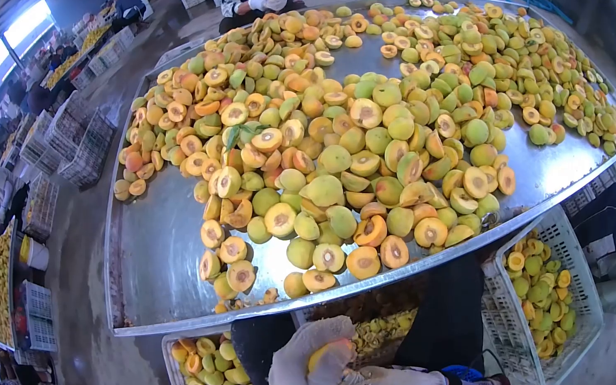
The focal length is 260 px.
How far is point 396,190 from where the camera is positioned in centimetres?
48.0

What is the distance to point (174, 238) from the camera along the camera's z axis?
60.7 cm

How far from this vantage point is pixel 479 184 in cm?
45.7

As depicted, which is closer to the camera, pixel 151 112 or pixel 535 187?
pixel 535 187

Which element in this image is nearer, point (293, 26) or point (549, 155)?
point (549, 155)

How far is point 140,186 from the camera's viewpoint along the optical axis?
0.670 meters

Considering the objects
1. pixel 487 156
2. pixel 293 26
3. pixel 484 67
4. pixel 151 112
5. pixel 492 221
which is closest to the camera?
pixel 492 221

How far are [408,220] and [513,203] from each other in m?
0.299

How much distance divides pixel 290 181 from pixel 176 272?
373 mm

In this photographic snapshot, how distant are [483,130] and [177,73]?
2.845 ft

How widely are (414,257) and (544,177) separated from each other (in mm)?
462

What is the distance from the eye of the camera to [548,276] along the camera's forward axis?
53.0 centimetres

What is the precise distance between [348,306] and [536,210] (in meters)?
0.581

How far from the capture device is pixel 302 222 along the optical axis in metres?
0.487

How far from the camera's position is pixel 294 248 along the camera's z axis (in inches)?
19.78

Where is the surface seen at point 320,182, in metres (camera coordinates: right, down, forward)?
(0.023, -0.019, 0.486)

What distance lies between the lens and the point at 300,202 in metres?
0.528

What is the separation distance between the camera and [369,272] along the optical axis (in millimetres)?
456

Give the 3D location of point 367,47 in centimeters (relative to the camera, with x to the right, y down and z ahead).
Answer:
(19.8, -51.4, 77.6)

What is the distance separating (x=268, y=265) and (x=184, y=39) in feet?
8.381

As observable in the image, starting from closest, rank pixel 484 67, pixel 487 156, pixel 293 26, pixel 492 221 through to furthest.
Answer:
1. pixel 492 221
2. pixel 487 156
3. pixel 484 67
4. pixel 293 26

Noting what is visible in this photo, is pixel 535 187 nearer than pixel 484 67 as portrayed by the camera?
Yes

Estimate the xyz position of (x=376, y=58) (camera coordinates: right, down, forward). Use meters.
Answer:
(0.218, -0.452, 0.749)
